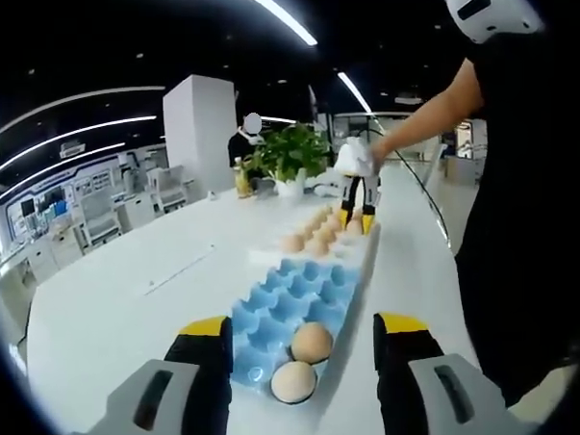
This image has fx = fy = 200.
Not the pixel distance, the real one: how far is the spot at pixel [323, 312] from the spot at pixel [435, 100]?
around 47.9 cm
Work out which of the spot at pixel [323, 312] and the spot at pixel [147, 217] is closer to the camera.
the spot at pixel [323, 312]
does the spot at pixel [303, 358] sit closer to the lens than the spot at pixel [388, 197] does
yes
